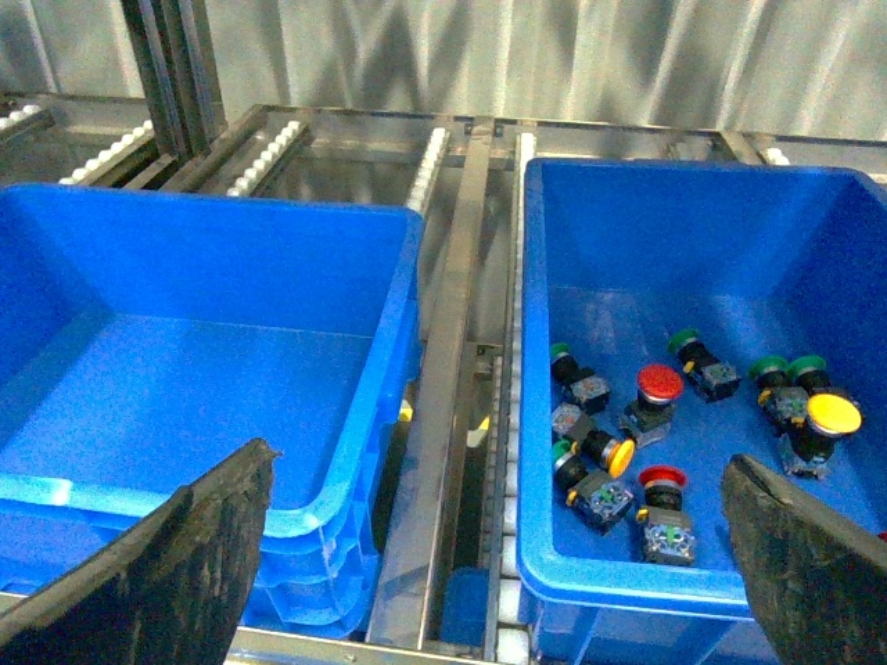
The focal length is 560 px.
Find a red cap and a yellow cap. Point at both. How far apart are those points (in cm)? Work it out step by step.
Red cap: pixel (659, 381), depth ≈ 51.1 cm
Yellow cap: pixel (620, 455), depth ≈ 48.4 cm
Offset across the image ≈ 7.7 cm
Depth offset = 51.1 - 48.4 = 2.7 cm
Distance = sqrt(offset across the image^2 + depth offset^2) = sqrt(7.7^2 + 2.7^2) = 8.2 cm
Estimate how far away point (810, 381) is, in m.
0.550
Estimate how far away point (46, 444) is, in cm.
52.4
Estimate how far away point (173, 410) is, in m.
0.554
